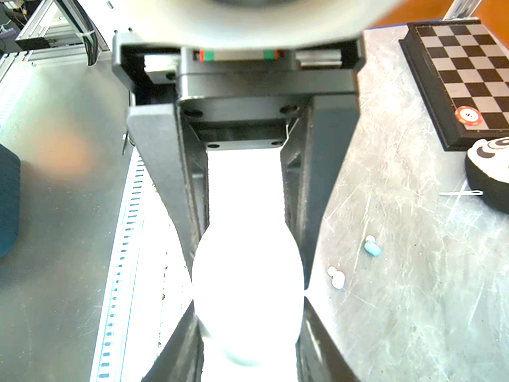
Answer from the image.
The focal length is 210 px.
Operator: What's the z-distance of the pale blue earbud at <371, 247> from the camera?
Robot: Approx. 31.5 cm
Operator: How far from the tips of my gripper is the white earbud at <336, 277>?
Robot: Approx. 25.1 cm
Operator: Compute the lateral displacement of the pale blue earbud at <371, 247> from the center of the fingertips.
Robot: Right 18.1 cm
